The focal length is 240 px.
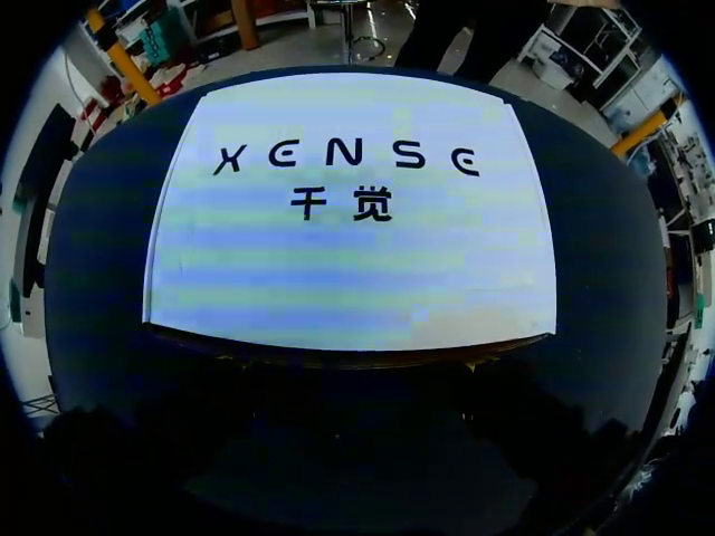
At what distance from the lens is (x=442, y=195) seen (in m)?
0.08

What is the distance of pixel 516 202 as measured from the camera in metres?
0.09

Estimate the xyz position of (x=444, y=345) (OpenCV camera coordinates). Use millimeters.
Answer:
(29, 29, 75)

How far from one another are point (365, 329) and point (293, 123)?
89mm

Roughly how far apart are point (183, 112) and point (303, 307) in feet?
0.73

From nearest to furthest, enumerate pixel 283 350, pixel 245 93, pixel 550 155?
pixel 283 350 < pixel 245 93 < pixel 550 155

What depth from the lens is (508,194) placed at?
8.6cm

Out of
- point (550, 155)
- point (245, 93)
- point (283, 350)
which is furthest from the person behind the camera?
point (550, 155)

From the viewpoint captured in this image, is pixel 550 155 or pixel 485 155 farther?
pixel 550 155

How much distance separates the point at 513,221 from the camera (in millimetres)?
84

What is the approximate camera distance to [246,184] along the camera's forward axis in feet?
0.27

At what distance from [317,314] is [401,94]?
0.353 feet

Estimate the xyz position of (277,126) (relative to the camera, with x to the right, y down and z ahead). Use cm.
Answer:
(-3.6, -5.9, 8.7)

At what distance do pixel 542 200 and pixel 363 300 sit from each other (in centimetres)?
9.7

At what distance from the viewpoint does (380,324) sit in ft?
0.25

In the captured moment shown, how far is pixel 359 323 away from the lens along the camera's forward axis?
75 mm

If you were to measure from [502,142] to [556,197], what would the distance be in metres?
0.10

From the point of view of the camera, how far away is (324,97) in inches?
3.57

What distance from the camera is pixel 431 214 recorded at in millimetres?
81

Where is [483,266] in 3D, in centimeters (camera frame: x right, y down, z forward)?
(4.6, 0.2, 8.0)

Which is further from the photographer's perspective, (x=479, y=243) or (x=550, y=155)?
(x=550, y=155)

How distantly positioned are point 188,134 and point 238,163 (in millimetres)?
49

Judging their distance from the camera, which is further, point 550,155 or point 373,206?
point 550,155
